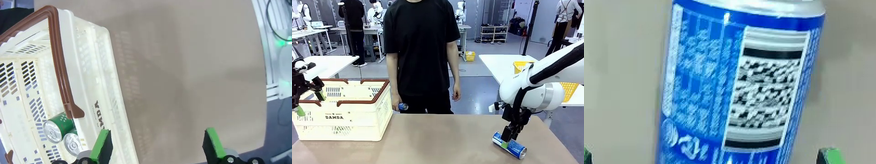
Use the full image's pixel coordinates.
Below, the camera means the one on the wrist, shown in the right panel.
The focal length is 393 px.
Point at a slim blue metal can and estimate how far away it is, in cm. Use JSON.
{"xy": [734, 156], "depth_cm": 12.6}
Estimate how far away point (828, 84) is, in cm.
17.2
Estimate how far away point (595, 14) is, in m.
0.171
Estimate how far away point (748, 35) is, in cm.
11.1
